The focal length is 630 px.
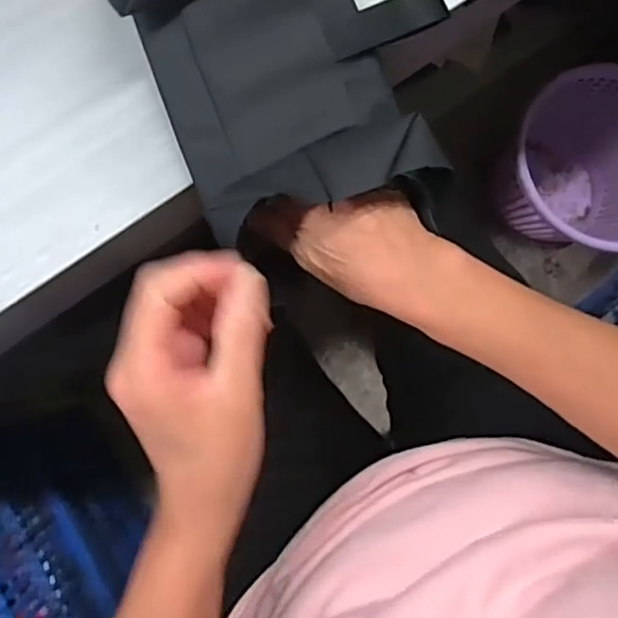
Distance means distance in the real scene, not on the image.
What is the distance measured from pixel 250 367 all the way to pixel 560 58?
0.979 meters

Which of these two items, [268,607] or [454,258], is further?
[268,607]

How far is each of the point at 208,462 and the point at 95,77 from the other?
26.4 centimetres

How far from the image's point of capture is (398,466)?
476mm

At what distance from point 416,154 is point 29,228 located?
0.864 feet

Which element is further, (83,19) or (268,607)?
(268,607)

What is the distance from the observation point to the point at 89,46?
40.5cm

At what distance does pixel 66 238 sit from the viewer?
1.392ft

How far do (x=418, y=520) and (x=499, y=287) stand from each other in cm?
14.7

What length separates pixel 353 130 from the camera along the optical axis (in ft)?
1.307

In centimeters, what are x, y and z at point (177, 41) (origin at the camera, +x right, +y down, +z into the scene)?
(-8.7, -17.7, 38.5)

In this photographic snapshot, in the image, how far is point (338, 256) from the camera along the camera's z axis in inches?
15.21

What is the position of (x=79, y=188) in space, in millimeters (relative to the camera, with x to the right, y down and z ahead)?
(-158, -85, 420)

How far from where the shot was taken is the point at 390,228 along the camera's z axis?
15.05 inches

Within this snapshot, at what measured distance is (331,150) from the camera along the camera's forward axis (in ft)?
1.272

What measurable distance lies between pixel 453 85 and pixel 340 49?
0.625 metres

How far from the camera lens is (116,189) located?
41.8 cm

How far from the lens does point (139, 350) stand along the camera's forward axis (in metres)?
0.303

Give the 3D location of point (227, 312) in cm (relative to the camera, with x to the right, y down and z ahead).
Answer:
(-4.0, -0.2, 31.3)

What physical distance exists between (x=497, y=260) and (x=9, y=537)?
2.857 ft
